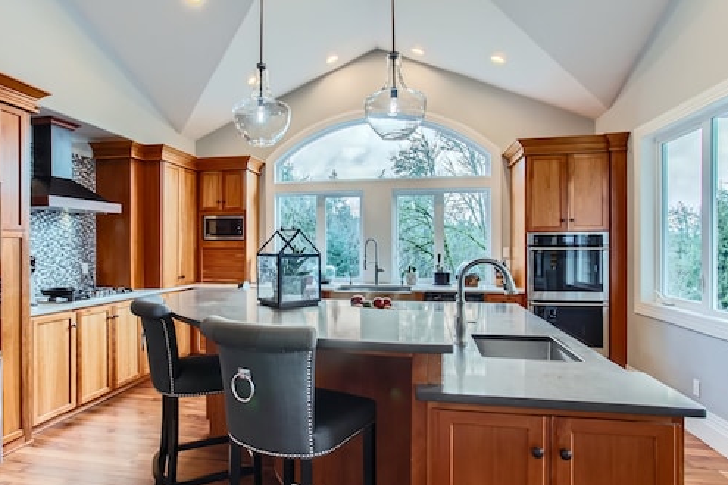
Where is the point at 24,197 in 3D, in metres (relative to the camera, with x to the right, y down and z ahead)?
(-2.22, -0.29, 3.02)

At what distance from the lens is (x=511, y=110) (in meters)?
5.66

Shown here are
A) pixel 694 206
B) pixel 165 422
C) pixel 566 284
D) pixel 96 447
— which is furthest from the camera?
pixel 566 284

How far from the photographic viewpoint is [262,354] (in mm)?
1536

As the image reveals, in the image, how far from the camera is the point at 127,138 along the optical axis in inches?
184

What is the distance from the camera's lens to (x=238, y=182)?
18.8 feet

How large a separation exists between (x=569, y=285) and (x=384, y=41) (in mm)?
3337

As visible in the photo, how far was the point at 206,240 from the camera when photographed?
5776 millimetres

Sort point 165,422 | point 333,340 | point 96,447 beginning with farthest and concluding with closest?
1. point 96,447
2. point 165,422
3. point 333,340

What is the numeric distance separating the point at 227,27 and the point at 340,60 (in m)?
1.76

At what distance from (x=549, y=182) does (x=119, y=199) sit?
428cm

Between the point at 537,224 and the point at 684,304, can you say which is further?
the point at 537,224

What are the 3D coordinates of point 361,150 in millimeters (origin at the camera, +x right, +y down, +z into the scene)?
(-51, -1130, 6062)

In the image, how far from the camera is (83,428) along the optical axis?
11.0 ft

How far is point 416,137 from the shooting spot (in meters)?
5.95

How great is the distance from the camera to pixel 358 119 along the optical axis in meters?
5.99

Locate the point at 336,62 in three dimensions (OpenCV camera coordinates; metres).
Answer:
(-0.34, -2.13, 5.82)

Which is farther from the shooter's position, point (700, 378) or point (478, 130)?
point (478, 130)

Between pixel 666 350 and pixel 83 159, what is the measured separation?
547 centimetres

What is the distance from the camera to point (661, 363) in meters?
4.02

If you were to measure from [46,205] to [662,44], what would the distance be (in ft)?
15.9

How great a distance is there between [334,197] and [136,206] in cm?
234

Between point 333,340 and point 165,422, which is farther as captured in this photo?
point 165,422
